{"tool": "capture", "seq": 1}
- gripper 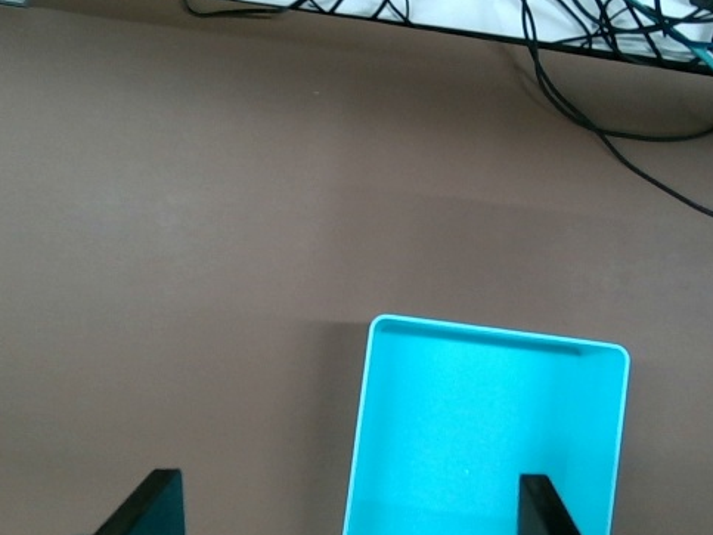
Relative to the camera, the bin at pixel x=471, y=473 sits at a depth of 605 millimetres.
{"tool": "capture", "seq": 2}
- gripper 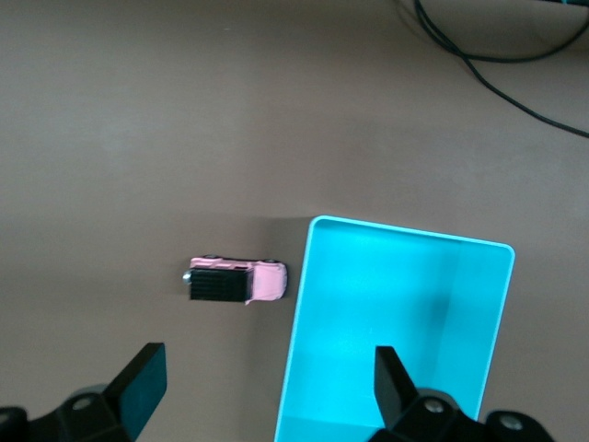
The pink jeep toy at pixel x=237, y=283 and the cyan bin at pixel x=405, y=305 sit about 244 millimetres from each other.
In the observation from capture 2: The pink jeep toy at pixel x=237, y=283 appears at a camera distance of 445 millimetres.
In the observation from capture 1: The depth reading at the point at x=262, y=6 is 653 millimetres.
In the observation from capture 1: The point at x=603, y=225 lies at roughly 619 millimetres from the camera.
